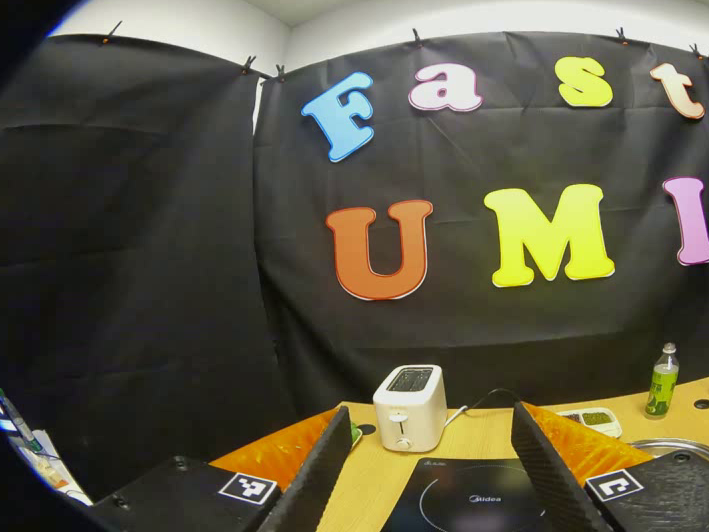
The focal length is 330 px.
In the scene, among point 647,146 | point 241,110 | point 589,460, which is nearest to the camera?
point 589,460

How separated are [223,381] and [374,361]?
1.486ft

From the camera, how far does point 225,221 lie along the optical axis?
2.947 ft

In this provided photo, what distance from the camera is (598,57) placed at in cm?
60.8

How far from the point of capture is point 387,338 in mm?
866

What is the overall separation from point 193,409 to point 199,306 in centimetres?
32.2

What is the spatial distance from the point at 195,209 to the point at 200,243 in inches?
4.29

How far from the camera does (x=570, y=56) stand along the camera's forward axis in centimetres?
65.1

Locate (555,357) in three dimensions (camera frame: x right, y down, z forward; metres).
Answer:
(0.516, 0.280, 0.688)

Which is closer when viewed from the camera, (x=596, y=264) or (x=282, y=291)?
(x=596, y=264)

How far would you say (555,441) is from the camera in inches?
3.43

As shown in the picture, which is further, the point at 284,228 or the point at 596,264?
the point at 284,228

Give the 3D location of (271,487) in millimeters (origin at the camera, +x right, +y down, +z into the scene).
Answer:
(-31, 72, 71)

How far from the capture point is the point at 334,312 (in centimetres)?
92.0

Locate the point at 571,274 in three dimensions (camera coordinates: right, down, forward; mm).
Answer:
(553, 23, 686)

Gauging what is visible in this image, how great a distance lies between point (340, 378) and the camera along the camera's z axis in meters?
0.925

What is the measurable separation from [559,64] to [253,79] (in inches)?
41.51

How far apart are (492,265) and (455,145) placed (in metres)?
0.394

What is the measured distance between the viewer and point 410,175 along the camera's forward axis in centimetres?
84.6

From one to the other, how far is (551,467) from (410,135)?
3.052 feet

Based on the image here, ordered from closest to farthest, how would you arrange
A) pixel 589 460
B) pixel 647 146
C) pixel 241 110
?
pixel 589 460, pixel 647 146, pixel 241 110

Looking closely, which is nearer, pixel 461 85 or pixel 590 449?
pixel 590 449

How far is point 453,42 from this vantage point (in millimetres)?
801
